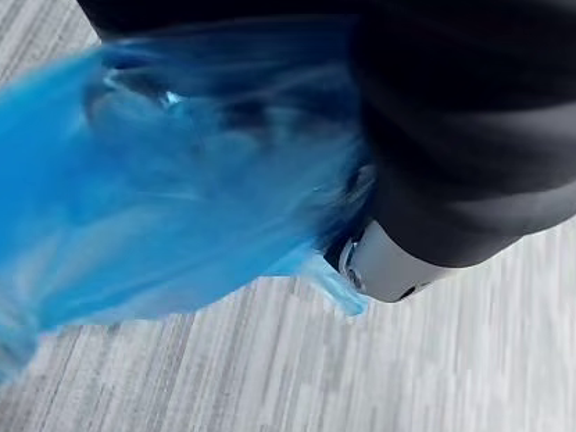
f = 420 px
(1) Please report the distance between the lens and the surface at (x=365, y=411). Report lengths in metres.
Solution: 1.011
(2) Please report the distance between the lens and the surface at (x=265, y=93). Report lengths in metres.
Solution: 0.082
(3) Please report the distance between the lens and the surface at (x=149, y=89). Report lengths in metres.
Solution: 0.086
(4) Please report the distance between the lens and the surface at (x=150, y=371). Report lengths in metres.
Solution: 0.658
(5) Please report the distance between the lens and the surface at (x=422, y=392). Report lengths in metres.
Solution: 1.209
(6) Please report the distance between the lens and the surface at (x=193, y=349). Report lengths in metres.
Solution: 0.708
